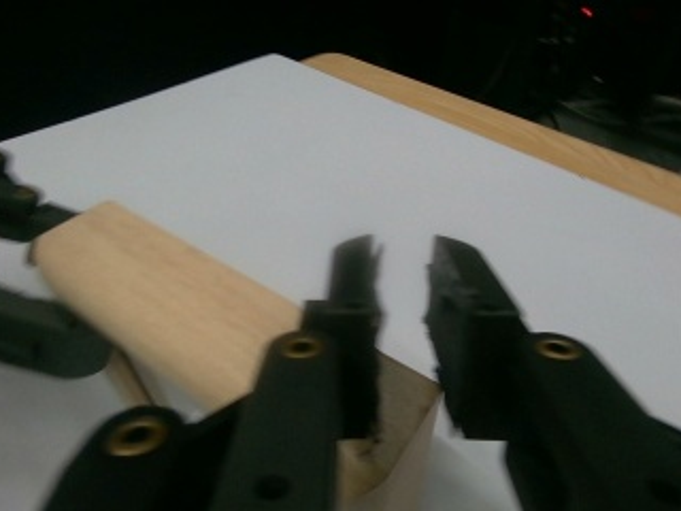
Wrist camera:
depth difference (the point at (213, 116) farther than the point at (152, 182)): 3.4 inches
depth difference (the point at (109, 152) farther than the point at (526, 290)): 5.4 inches
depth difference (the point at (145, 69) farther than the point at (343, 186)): 20.8 inches
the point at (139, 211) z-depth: 13.6 inches
